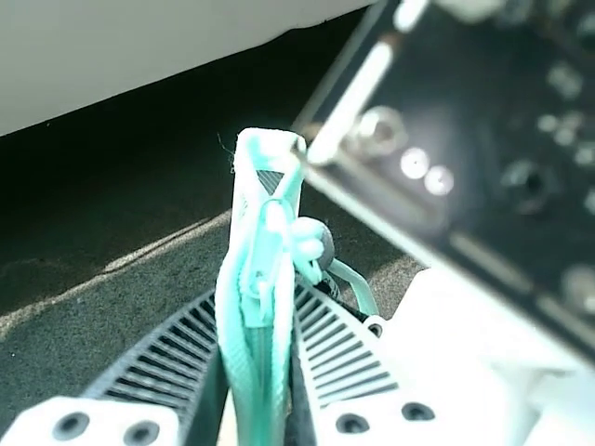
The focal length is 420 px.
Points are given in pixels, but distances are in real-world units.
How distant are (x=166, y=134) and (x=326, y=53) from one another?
19.1cm

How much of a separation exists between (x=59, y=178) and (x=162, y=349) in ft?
1.124

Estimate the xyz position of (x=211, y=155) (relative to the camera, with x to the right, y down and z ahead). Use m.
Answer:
(-0.082, -0.064, 0.394)

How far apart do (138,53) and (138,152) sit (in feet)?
0.333

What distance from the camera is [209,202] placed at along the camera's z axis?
373 mm

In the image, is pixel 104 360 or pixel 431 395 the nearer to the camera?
pixel 431 395

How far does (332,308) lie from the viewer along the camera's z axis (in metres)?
0.112

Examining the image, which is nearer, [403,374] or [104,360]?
[403,374]

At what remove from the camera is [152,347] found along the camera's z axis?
0.322 ft

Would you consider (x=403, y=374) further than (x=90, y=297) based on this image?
No

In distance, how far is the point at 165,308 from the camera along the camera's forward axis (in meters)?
0.331

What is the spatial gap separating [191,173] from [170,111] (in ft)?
0.249

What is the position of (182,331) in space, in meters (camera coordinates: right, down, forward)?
(-0.029, 0.027, 0.105)

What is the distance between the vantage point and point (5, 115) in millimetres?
377

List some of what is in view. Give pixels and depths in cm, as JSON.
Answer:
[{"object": "teal pouch", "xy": [253, 243], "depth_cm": 11.3}]

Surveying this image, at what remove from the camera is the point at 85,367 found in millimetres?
311

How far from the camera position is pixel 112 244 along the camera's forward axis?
0.353m

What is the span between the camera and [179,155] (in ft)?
1.290
